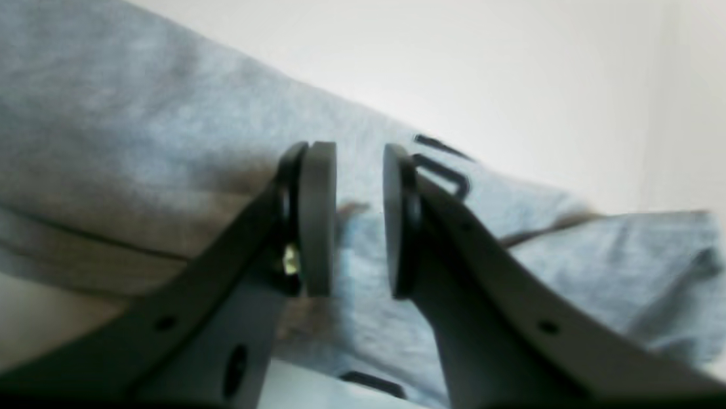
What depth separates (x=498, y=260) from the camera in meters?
0.072

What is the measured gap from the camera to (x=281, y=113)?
7.23 inches

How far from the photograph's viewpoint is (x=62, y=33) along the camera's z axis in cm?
16.4

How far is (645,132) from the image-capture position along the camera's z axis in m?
0.237

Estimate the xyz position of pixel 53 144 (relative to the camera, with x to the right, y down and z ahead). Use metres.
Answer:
(-0.143, -0.028, 0.161)

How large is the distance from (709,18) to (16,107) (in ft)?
1.419

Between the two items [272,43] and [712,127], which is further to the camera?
[712,127]

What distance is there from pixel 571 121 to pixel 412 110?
4.12 inches

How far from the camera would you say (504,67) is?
0.708ft

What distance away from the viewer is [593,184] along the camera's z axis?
224 millimetres

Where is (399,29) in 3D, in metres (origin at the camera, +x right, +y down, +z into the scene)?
(0.020, -0.099, 0.202)

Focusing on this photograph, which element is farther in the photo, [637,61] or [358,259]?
[637,61]

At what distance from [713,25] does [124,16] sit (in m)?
0.384

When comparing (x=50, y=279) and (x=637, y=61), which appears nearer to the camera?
(x=50, y=279)

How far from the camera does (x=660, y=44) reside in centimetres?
24.6

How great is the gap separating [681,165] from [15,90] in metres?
0.383

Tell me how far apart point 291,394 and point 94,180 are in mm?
138

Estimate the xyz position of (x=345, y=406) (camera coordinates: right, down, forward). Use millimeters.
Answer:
(-9, 102, 183)

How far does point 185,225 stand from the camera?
171 mm

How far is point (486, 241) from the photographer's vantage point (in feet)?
0.257

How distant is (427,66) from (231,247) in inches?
6.62
